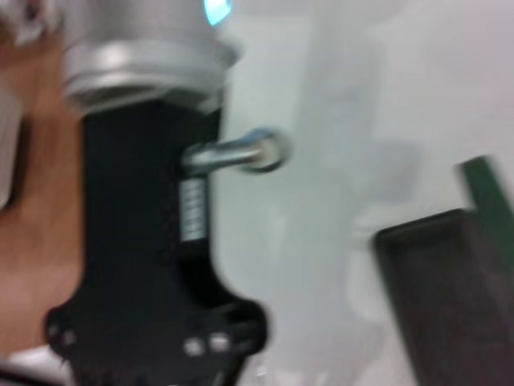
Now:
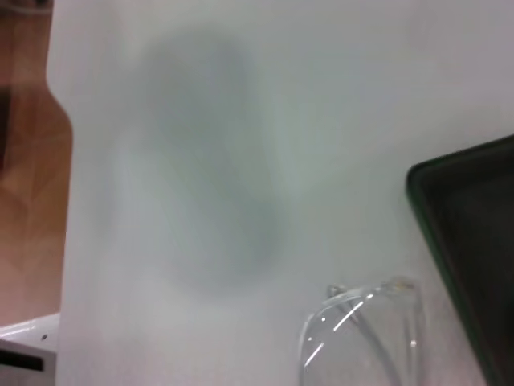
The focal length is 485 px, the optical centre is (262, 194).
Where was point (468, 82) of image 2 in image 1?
[425, 162]
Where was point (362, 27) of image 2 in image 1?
[345, 115]
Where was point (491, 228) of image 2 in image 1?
[435, 280]
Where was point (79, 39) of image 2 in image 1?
hidden
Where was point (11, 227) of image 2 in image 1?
[28, 255]
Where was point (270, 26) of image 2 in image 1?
[273, 110]
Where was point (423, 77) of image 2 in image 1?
[391, 157]
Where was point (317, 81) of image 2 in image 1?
[309, 157]
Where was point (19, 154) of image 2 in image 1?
[37, 186]
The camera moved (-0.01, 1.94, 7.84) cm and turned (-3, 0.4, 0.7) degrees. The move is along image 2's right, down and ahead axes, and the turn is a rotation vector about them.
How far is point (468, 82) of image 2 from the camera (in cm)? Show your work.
Match in image 1: (425, 162)
Lens distortion: small
Corrected for the turn = (425, 162) rotated by (3, -0.4, -0.7) degrees = (421, 135)
Parallax in y = 135 - 82 = 53 px
Pixels from centre = 135 - 194 = -59 px
Depth = (focal length · move down - pixels from centre · move ahead) / parallax = (485 · 1.94 - (-59) · 7.84) / 53 = (940.9 - (-462.56)) / 53 = 1403.46 / 53 = 26.5 cm
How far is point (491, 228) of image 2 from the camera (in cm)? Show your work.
Match in image 1: (435, 280)
Lens distortion: small
Corrected for the turn = (435, 280) rotated by (3, -0.4, -0.7) degrees = (431, 252)
Parallax in x = 431 - 491 = -60 px
Pixels from centre = 431 - 262 = 169 px
Depth = (focal length · move right - pixels from centre · move ahead) / parallax = (485 · (-0.01) - 169 · 7.84) / (-60) = (-4.85 - 1324.96) / (-60) = -1329.81 / (-60) = 22.2 cm
